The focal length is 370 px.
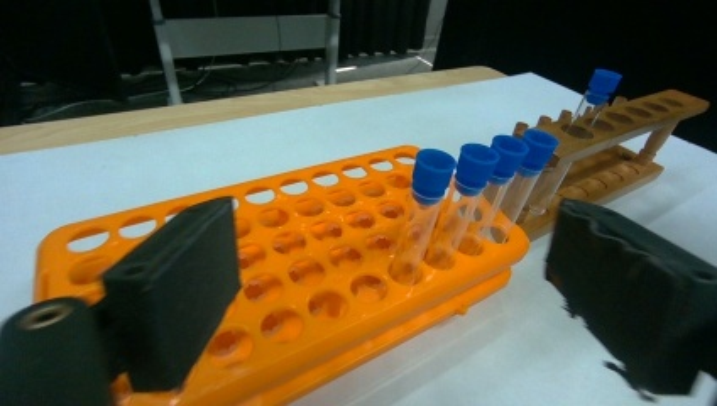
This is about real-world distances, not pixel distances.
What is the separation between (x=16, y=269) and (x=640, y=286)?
305mm

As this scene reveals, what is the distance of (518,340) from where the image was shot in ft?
0.724

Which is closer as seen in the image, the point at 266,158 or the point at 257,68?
the point at 266,158

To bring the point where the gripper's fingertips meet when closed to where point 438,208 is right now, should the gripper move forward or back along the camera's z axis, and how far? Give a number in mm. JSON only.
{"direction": "forward", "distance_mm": 45}

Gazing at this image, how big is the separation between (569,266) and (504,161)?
0.087 m

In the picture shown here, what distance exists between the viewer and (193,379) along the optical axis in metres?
0.138

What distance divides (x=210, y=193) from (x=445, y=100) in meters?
0.366

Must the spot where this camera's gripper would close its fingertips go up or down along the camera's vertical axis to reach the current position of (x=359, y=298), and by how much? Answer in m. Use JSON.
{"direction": "down", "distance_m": 0.038}

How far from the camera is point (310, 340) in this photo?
0.507 feet

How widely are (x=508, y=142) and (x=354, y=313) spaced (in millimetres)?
106

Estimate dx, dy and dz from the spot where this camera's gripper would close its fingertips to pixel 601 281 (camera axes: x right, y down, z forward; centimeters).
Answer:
(4.0, 0.9, -3.8)

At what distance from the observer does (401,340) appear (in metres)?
0.197

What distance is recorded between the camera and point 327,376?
17.4 cm

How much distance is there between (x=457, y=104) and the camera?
0.487m

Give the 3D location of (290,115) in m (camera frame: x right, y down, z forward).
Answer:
(-0.078, -0.099, 0.413)

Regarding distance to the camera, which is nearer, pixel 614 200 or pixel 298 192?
pixel 298 192

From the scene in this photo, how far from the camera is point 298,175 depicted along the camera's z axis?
24.6 centimetres

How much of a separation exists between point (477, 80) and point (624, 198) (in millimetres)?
343

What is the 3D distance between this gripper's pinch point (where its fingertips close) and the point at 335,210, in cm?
11.0

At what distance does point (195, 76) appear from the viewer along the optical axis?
6.261ft

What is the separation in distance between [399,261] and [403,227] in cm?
2.0

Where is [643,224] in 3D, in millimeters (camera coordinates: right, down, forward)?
(254, 18, 325)

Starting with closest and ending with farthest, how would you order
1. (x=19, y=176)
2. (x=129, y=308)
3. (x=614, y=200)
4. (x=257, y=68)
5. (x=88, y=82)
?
(x=129, y=308), (x=19, y=176), (x=614, y=200), (x=88, y=82), (x=257, y=68)

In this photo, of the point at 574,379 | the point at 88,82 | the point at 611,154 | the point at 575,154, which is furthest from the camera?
the point at 88,82

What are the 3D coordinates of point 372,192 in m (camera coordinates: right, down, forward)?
(0.009, -0.008, 0.247)

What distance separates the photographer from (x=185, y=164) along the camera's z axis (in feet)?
1.059

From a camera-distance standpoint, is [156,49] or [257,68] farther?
[257,68]
